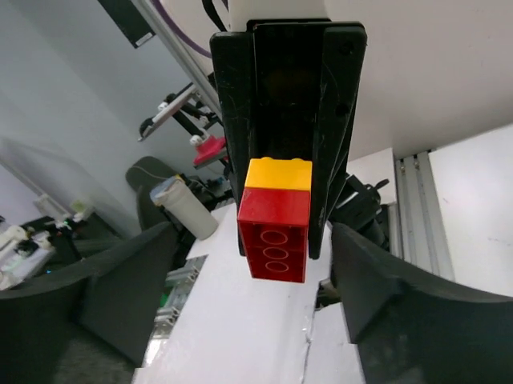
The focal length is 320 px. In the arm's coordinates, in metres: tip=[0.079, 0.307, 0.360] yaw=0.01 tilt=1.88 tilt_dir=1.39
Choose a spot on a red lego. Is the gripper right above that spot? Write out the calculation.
Red lego: at (273, 215)
Spot straight below the gripper: (263, 245)
Gap right in the image ≈ 0.015 m
Gap up in the image ≈ -0.006 m, ignoring height (the point only appears above the landing spot because of the viewpoint)
Image right, in the arm's axes = (cos(yaw), sin(yaw)) = (cos(0.01), sin(0.01)) = (1.000, 0.010)
Image up, in the arm's axes = (-sin(yaw), cos(yaw)) = (-0.010, 1.000)
Move = gap right × image right + gap up × image up = 0.015 × (1.000, 0.010) + (-0.006) × (-0.010, 1.000) = (0.015, -0.006) m
Target = tip + move = (0.079, 0.307) + (0.015, -0.006) = (0.094, 0.301) m
Length of the move = √(0.015² + (-0.006)²) = 0.016 m
Lined up (within 0.02 m)? 0.016 < 0.02, so yes
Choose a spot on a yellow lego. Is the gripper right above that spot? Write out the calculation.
Yellow lego: at (269, 174)
Spot straight below the gripper: (263, 245)
Gap right in the image ≈ 0.019 m
Gap up in the image ≈ 0.017 m
Image right, in the arm's axes = (cos(yaw), sin(yaw)) = (cos(0.01), sin(0.01)) = (1.000, 0.010)
Image up, in the arm's axes = (-sin(yaw), cos(yaw)) = (-0.010, 1.000)
Move = gap right × image right + gap up × image up = 0.019 × (1.000, 0.010) + 0.017 × (-0.010, 1.000) = (0.019, 0.017) m
Target = tip + move = (0.079, 0.307) + (0.019, 0.017) = (0.098, 0.324) m
Length of the move = √(0.019² + 0.017²) = 0.025 m
Lined up (within 0.02 m)? 0.025 ≥ 0.02, so no
